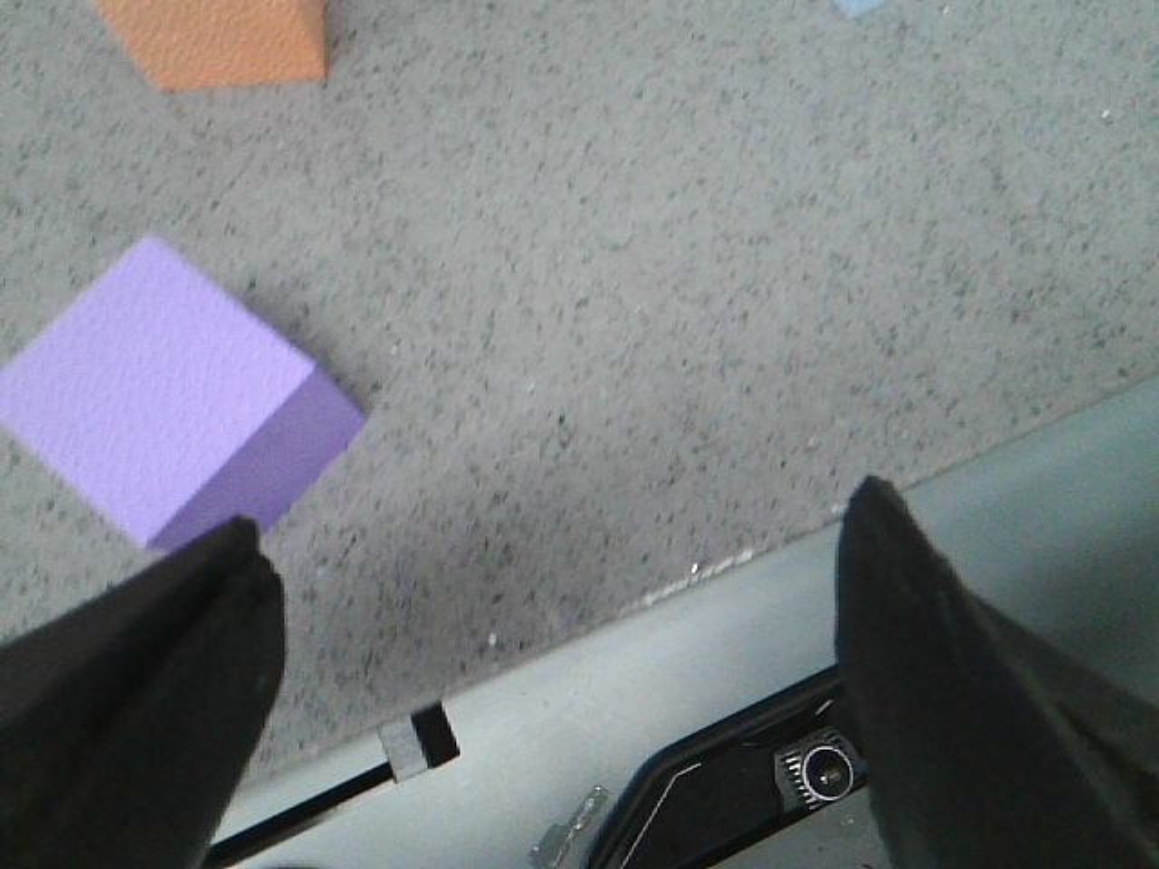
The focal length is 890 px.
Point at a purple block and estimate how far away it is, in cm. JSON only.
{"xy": [158, 397], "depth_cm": 22.2}
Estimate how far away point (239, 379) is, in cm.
22.4
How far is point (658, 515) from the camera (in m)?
0.28
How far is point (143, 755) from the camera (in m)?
0.08
